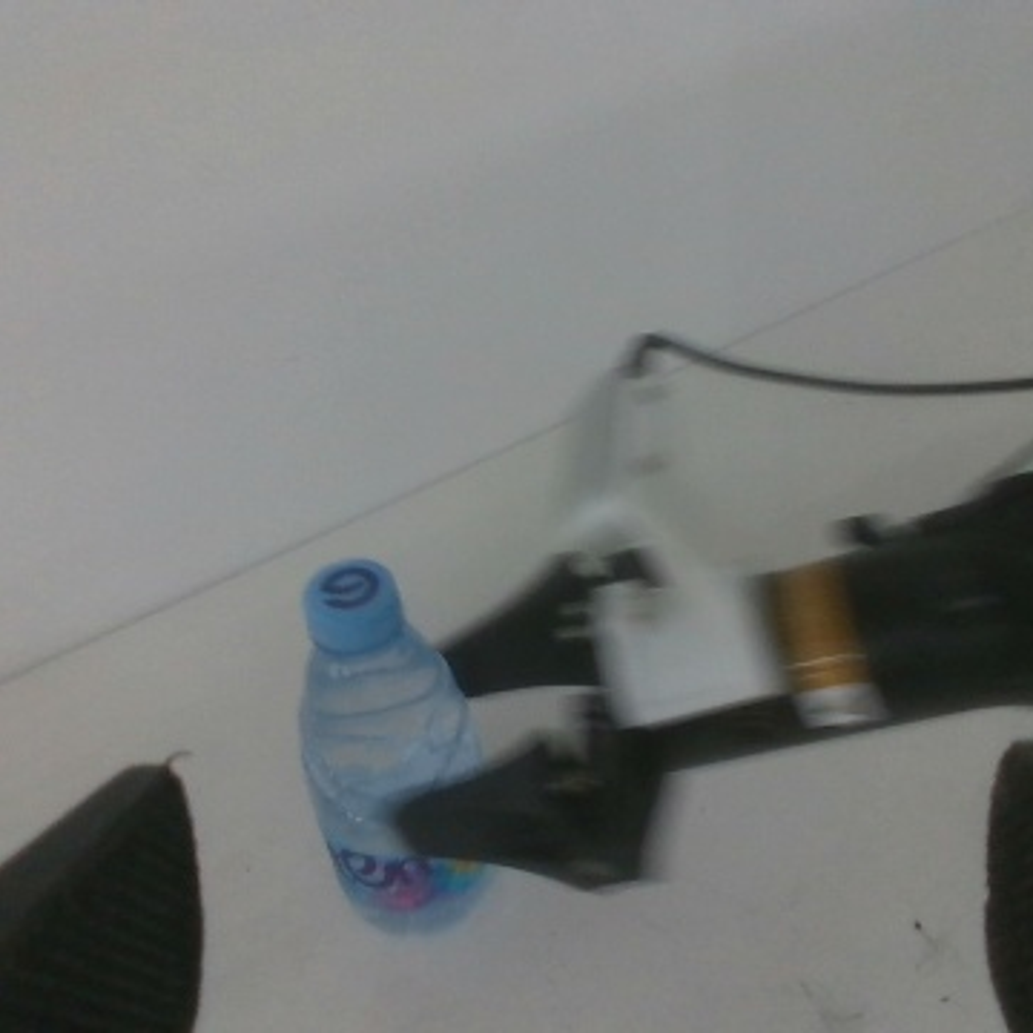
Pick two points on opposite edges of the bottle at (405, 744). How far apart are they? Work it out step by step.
True span ~ 6.1 cm
Opposite edges: (302, 747), (477, 743)
Apparent span = sqrt((477 - 302)**2 + (747 - 743)**2) = 175 px
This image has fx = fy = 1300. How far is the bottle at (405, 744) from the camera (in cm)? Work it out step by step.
Depth = focal length * true span / apparent span = 1300 * 6.1 / 175 = 45.3 cm
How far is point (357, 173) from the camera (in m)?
0.613
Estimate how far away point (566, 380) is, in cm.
75.9
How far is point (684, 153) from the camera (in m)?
0.718
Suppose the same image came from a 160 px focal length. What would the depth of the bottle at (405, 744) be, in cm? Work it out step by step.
Depth = focal length * true span / apparent span = 160 * 6.1 / 175 = 5.6 cm
